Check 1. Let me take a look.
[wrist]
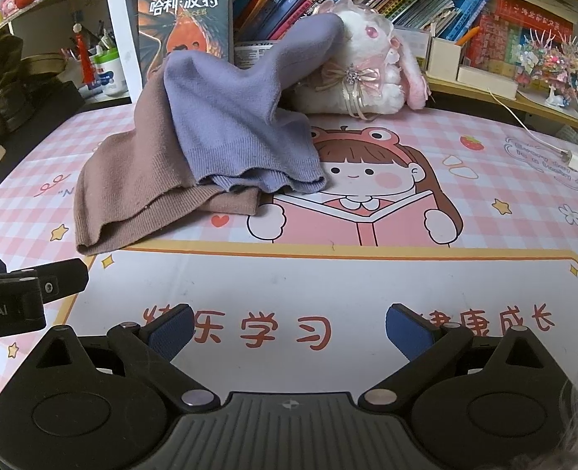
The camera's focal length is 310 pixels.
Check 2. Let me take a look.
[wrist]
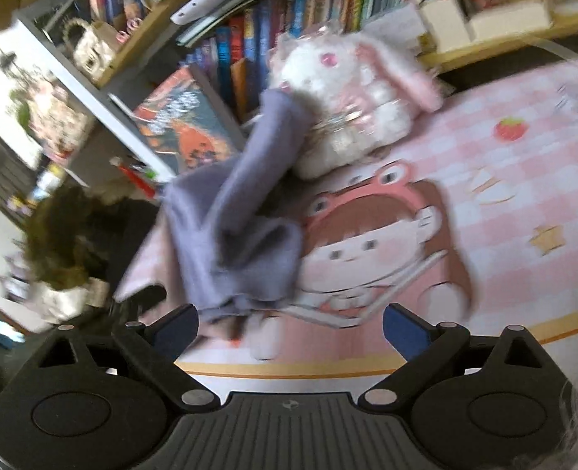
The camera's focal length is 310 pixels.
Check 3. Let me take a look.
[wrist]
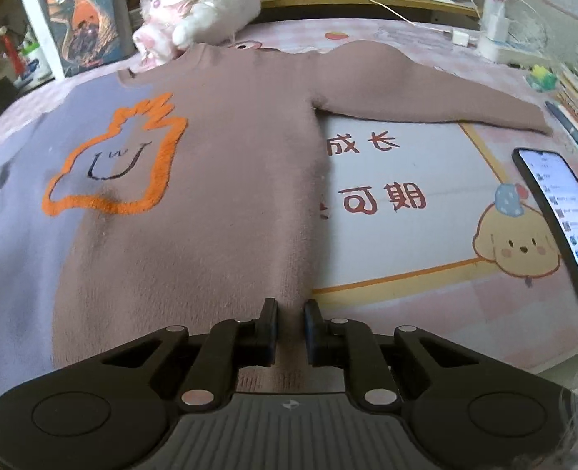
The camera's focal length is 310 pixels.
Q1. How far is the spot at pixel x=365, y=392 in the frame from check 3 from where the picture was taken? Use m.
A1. 0.058

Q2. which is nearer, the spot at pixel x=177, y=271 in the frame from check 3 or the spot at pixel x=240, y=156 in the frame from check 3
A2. spot at pixel x=177, y=271 in the frame from check 3

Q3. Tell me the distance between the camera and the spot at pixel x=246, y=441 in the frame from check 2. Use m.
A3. 0.045

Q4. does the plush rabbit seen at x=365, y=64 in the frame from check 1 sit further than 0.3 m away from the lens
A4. Yes.

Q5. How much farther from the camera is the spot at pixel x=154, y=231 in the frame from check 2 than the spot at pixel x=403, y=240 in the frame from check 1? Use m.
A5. 0.470

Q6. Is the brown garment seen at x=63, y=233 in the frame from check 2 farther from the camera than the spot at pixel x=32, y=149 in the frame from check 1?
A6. Yes.

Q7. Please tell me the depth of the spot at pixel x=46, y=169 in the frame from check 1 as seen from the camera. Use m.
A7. 0.373

